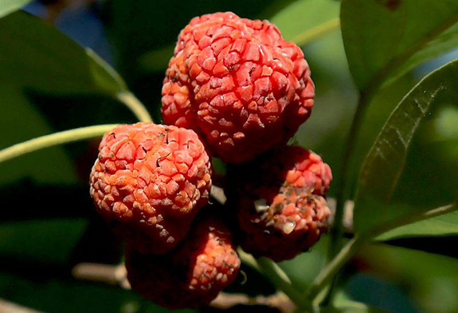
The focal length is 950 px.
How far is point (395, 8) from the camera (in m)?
0.167
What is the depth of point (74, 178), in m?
0.224
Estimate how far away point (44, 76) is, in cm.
20.2
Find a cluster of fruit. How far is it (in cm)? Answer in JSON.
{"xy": [175, 167], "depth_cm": 15.1}
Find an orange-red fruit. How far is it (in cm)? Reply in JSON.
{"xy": [237, 85], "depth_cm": 15.3}
